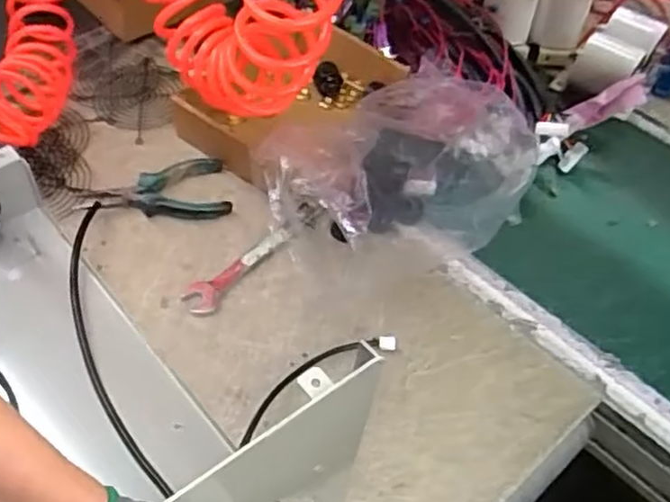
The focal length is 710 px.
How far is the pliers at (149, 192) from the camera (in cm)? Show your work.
Edge pixels: (76, 197), (222, 165)
True size across the line of sight ≈ 15.5 cm
Apparent size = sqrt((222 - 76)^2 + (197 - 165)^2) = 149 px
Distance = focal length * true size / apparent size = 710 * 15.5 / 149 = 73.9 cm
